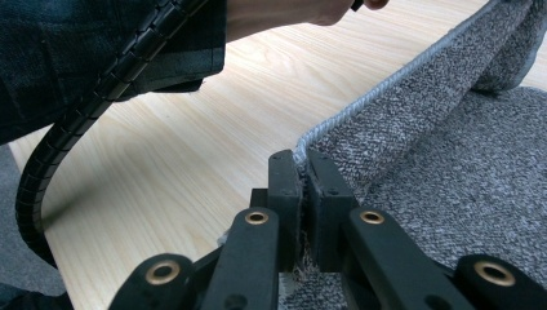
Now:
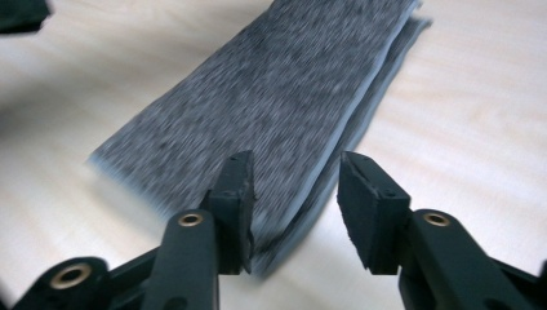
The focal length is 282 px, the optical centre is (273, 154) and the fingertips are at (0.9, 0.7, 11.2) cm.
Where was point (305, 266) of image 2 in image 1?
out of view
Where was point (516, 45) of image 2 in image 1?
out of view
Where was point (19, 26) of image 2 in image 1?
[183, 83]
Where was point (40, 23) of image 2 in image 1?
[202, 80]
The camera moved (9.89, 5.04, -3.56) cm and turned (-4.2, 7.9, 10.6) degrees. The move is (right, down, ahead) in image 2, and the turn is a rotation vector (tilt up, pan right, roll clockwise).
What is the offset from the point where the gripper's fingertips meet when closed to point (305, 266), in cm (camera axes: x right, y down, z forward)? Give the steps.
In image 1: out of view, so can't triangulate
Estimated depth ≈ 14.2 cm
Right of the camera = (x − centre x) × depth / focal length = (305 − 273) × 14.2 / 282 = 1.6 cm
Down from the camera = (y − centre y) × depth / focal length = (266 − 154) × 14.2 / 282 = 5.6 cm
Offset = (right, down, depth) − fingertips = (1.6, 5.6, 14.2) − (0.9, 0.7, 11.2) = (0.7, 4.9, 3.0) cm
Between the fingers? no
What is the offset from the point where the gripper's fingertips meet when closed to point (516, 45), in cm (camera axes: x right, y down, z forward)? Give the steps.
In image 1: out of view, so can't triangulate
Estimated depth ≈ 24.3 cm
Right of the camera ≈ 21.2 cm
Down from the camera ≈ -9.5 cm
Offset = (right, down, depth) − fingertips = (21.2, -9.5, 24.3) − (0.9, 0.7, 11.2) = (20.3, -10.2, 13.1) cm
Between the fingers? no
